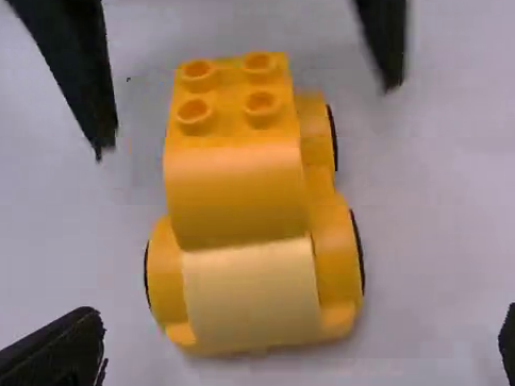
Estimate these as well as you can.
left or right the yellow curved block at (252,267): left
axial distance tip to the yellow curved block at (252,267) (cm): 1.1
